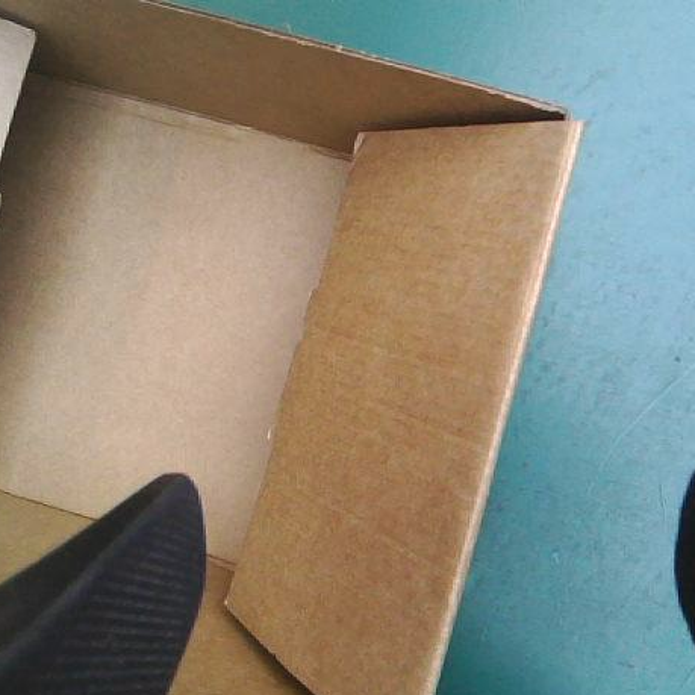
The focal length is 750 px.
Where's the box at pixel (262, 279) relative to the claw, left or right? left
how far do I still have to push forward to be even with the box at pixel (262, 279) 20cm
